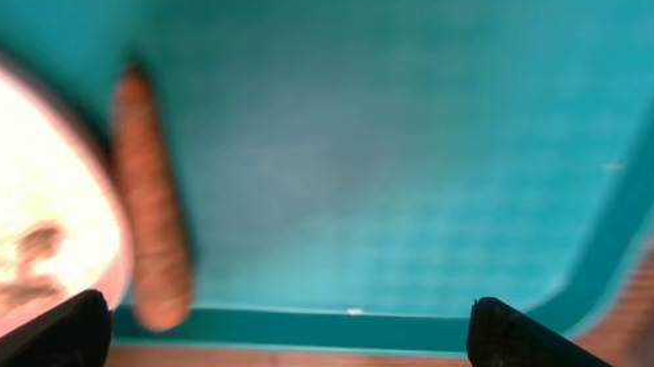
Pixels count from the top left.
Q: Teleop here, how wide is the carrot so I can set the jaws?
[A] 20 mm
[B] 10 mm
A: A
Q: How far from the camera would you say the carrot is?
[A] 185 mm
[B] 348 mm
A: A
